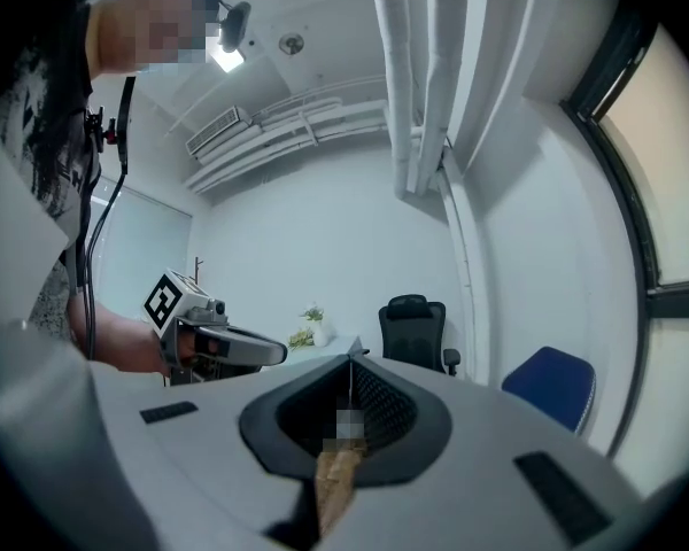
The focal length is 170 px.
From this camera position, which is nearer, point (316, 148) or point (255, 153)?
point (255, 153)

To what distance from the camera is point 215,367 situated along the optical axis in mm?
194

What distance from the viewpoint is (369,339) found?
4.842 ft

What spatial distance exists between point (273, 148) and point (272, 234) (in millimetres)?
998

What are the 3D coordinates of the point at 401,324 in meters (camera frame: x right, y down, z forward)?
(0.442, 0.383, 1.291)

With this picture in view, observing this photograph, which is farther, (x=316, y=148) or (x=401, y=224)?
(x=316, y=148)

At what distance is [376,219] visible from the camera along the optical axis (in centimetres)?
157.9

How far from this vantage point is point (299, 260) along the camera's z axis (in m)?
1.750

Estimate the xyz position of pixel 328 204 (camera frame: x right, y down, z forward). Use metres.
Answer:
(-0.164, -0.737, 1.731)

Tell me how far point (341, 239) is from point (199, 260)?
2.197 m

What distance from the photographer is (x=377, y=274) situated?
4.992 feet

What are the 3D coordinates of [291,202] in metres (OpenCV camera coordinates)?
(-0.618, -0.837, 1.870)

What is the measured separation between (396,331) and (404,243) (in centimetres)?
75.6

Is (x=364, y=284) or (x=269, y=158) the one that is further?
(x=269, y=158)

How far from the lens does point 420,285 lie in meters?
1.411

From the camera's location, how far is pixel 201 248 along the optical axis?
2210mm

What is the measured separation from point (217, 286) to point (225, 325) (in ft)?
7.839

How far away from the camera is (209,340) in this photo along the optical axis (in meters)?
0.169

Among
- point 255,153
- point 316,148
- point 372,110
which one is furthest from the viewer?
point 316,148

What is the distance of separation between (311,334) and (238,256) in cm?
146.2

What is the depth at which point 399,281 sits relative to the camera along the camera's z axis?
146.5 centimetres

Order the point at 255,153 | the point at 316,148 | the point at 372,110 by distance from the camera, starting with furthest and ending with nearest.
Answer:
the point at 316,148 > the point at 255,153 > the point at 372,110

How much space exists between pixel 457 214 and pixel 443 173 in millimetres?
348
